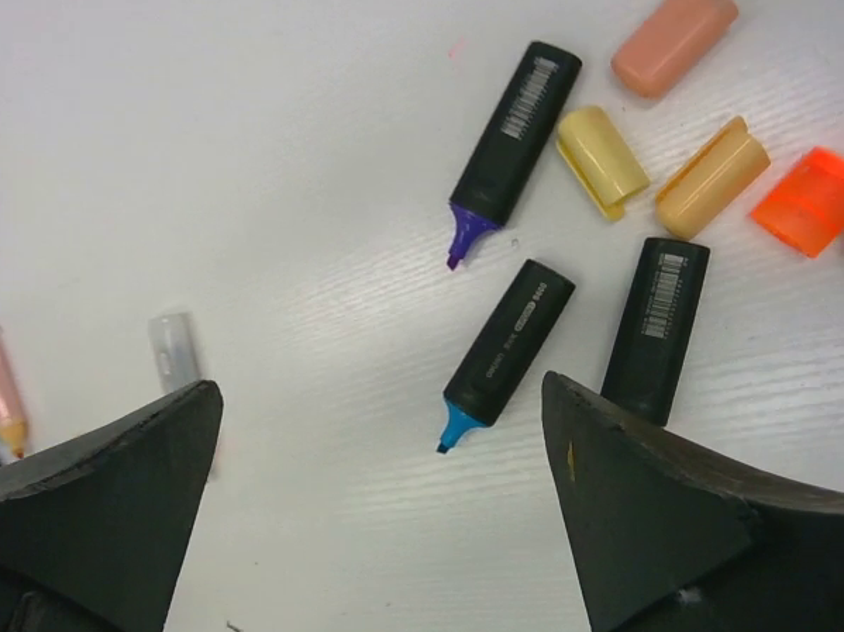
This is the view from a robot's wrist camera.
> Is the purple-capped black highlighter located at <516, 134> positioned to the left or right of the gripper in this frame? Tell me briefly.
Easy: right.
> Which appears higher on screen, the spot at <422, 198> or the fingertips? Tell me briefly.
In the frame, the spot at <422, 198> appears higher than the fingertips.
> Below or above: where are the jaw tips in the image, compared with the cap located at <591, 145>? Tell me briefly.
The jaw tips appear below the cap located at <591, 145> in the image.
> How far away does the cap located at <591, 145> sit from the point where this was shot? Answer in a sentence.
It's about 21.2 centimetres away.
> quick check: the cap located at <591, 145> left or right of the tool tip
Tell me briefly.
From what I can see, right.
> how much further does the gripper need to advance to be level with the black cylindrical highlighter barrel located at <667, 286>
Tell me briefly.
Something like 6.6 centimetres.
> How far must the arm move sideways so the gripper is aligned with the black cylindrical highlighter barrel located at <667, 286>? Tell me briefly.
11.0 centimetres to the right, roughly.
